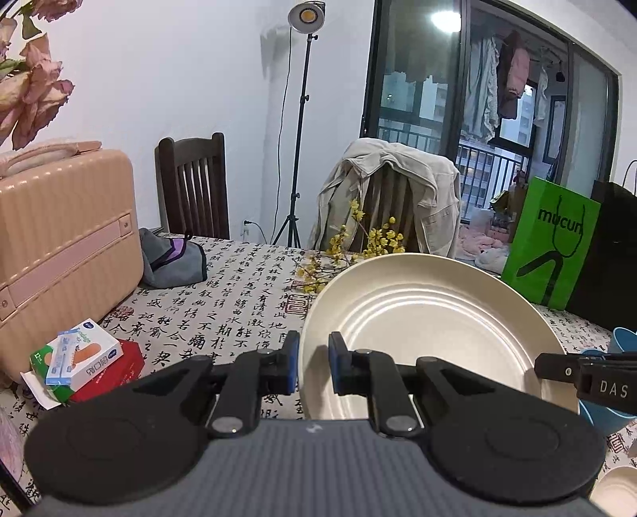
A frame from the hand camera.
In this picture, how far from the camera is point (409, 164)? The camera is 1164 millimeters from point (409, 164).
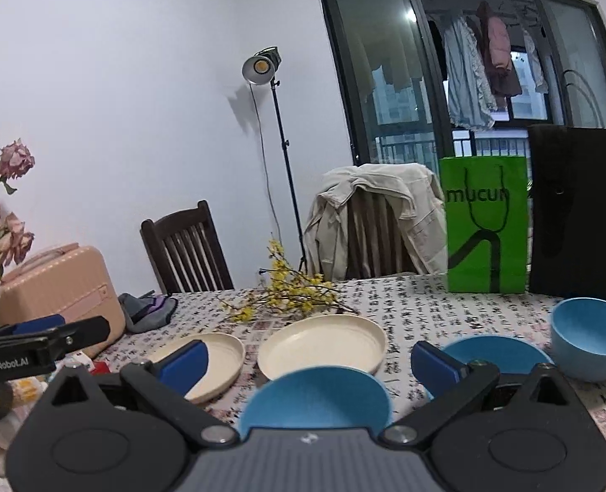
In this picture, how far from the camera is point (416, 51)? The camera is 1763 millimeters from point (416, 51).
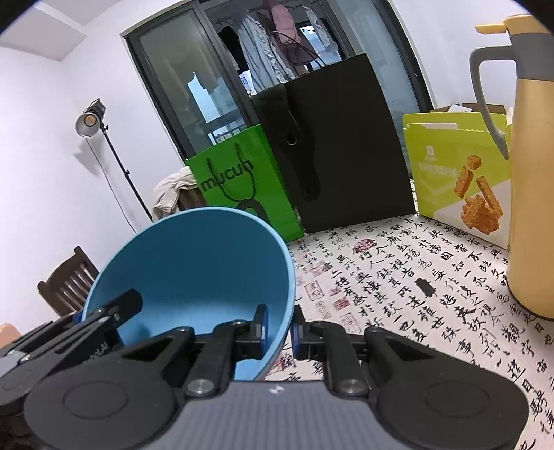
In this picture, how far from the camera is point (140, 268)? The camera is 178 millimeters from point (140, 268).
